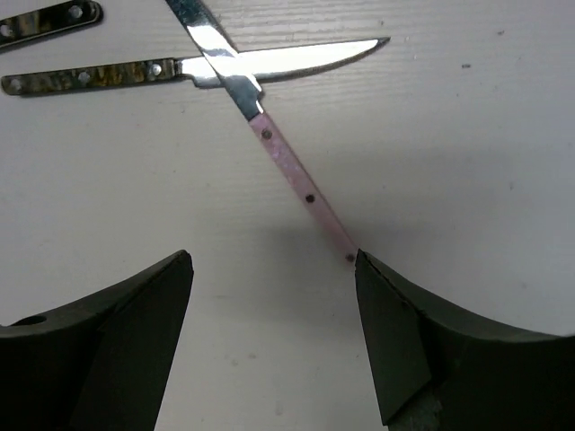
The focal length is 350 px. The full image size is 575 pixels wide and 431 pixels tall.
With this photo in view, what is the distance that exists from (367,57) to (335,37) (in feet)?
0.067

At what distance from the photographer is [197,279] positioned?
249mm

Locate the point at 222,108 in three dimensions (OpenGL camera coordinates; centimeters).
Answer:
(-3.9, 6.8, -21.2)

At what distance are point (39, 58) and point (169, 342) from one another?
0.668ft

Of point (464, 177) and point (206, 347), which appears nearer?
point (464, 177)

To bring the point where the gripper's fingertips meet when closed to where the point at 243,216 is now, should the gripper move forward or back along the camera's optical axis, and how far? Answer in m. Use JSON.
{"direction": "forward", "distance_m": 0.082}

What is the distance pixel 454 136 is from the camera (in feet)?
0.659

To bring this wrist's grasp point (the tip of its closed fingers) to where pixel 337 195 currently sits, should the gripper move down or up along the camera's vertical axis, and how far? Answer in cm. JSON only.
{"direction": "up", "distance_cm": 3.2}

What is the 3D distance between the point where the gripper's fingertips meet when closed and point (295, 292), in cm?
10.0

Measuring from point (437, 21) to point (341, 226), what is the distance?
125mm

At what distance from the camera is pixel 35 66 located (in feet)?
0.712

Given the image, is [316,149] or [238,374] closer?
[316,149]

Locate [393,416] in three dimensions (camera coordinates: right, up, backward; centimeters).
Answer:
(3.0, -5.5, -9.9)

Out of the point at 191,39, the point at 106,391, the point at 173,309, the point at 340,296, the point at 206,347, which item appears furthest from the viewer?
the point at 206,347

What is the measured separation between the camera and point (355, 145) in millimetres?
209

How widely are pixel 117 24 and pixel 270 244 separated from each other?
16.1 centimetres

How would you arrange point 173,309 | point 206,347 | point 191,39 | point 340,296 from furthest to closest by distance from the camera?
1. point 206,347
2. point 340,296
3. point 191,39
4. point 173,309

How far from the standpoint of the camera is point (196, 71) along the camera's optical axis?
206 mm

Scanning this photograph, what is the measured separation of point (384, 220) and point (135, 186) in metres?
0.164

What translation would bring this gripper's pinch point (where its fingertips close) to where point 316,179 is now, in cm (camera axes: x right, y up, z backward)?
(2.4, 4.2, -6.9)

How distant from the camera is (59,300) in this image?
26.9 centimetres

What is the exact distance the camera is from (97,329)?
0.077m

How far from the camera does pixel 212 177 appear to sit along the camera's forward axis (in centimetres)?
22.6

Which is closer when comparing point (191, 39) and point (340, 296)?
point (191, 39)

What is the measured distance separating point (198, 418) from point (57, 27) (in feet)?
0.972

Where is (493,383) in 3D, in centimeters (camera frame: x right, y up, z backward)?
(3.3, -2.6, -5.5)

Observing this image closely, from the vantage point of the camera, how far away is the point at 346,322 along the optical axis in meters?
0.246
